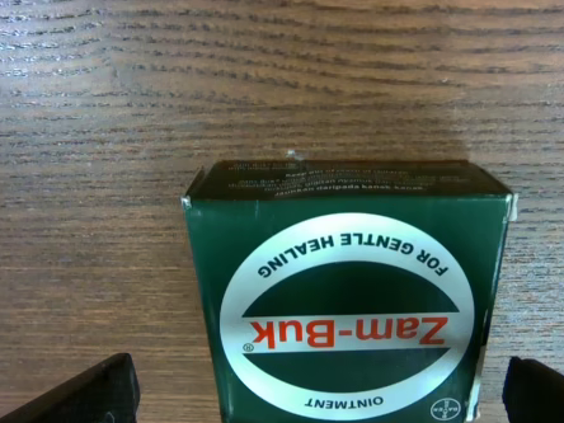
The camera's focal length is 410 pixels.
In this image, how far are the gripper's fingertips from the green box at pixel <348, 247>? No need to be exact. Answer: 3 cm
